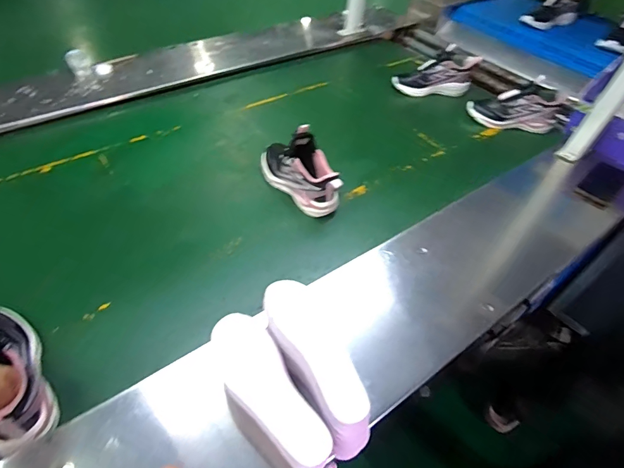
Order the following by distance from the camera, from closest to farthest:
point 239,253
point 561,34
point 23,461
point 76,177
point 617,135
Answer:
point 23,461
point 239,253
point 76,177
point 617,135
point 561,34

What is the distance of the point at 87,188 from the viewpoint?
86.8cm

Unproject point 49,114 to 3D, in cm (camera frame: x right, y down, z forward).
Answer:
(-69.2, -31.5, 98.9)

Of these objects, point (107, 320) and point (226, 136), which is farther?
point (226, 136)

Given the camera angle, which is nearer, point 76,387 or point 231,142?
point 76,387

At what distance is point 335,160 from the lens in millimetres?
971

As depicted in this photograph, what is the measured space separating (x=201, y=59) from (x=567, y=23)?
1273 millimetres

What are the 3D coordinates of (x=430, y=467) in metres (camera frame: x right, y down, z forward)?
(0.327, 0.651, 1.102)

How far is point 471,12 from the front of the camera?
1531mm

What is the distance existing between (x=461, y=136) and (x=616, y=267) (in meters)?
0.62

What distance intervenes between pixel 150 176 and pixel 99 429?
1.873ft

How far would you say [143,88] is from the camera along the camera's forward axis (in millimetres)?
1112

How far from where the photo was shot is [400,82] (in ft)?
4.02

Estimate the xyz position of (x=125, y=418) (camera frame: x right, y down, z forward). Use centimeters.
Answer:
(-25.1, 24.8, 51.0)

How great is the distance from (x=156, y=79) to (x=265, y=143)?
1.448 feet

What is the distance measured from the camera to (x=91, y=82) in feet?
3.53

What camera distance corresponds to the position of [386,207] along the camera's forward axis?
0.88m

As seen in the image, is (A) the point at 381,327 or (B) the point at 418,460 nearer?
(A) the point at 381,327

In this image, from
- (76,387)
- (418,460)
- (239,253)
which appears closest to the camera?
(76,387)

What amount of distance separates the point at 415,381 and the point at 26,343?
0.59 meters

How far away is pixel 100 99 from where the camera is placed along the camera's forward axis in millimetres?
1059

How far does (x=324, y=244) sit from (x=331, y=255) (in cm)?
3.2

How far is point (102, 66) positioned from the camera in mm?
1108
